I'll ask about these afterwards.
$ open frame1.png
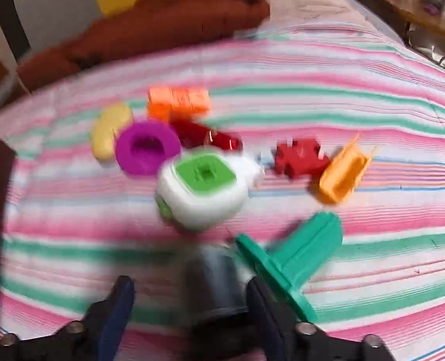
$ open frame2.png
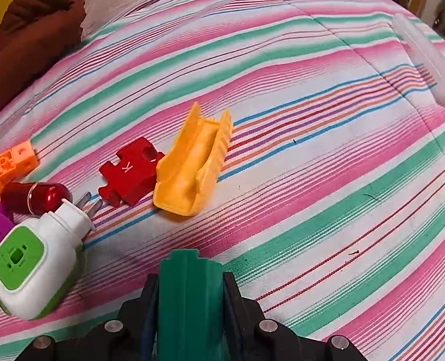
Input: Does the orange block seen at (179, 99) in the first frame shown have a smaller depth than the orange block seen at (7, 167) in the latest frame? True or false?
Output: False
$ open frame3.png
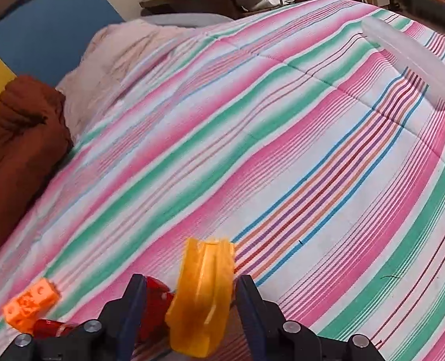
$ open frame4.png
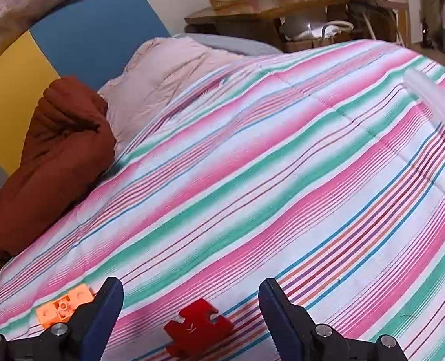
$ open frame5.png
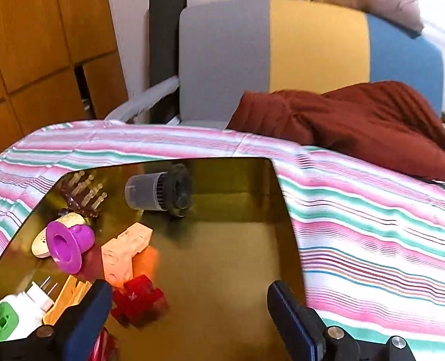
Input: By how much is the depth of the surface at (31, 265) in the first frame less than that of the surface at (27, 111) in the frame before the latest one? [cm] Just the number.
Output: 40.1
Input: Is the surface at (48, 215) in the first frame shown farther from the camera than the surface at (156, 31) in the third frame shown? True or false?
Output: False
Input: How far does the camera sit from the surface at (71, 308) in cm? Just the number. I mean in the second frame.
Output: 11.5
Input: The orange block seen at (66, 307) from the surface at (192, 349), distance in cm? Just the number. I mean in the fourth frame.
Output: 12.0
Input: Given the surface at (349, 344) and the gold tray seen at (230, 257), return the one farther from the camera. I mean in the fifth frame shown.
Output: gold tray seen at (230, 257)
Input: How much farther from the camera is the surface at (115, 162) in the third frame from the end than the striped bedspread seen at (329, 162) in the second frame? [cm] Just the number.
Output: 8.1
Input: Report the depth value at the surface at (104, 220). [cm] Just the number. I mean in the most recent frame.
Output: 26.7
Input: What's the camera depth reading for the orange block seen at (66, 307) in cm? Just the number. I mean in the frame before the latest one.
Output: 15.4
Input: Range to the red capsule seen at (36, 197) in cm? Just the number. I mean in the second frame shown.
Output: 12.8
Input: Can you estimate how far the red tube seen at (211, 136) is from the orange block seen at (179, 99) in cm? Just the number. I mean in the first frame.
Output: 5.5
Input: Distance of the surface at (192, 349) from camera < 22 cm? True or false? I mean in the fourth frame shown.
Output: True
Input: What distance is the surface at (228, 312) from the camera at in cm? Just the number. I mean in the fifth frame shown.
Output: 17.4
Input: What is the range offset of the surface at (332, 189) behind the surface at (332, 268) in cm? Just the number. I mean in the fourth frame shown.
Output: 4.0
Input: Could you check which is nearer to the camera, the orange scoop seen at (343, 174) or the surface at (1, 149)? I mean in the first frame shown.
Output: orange scoop seen at (343, 174)
